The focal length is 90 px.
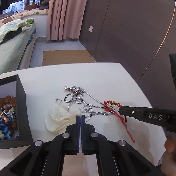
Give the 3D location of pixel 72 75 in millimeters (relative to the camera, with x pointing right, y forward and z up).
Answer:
(-42, 239, 34)

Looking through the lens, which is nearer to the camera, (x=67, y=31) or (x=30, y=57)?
(x=30, y=57)

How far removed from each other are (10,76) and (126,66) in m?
0.81

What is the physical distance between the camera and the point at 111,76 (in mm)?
277

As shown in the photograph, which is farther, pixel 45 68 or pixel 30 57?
pixel 30 57

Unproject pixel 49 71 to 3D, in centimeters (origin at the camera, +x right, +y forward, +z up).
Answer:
(-10.7, 23.1, 4.9)

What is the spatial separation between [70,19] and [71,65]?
1.44m

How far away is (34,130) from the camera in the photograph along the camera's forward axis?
0.12 metres

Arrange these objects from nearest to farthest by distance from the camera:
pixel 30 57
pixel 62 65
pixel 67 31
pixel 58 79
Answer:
1. pixel 58 79
2. pixel 62 65
3. pixel 30 57
4. pixel 67 31

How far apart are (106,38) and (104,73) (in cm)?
82.8

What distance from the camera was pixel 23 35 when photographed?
482 millimetres

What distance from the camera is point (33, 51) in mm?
1099

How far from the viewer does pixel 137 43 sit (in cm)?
56.8

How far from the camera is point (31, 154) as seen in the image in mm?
45

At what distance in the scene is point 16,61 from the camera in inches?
13.41

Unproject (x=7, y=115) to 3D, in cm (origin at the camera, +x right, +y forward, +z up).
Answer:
(-13.1, 9.7, -4.3)

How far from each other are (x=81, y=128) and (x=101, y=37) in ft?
3.66

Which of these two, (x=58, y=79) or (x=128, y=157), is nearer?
(x=128, y=157)

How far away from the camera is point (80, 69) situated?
263 mm

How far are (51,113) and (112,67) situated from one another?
0.844 ft

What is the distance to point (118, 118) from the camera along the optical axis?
0.18 m

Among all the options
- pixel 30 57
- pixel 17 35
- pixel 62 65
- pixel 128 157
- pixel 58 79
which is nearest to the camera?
pixel 128 157

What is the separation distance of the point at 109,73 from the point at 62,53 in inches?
42.06
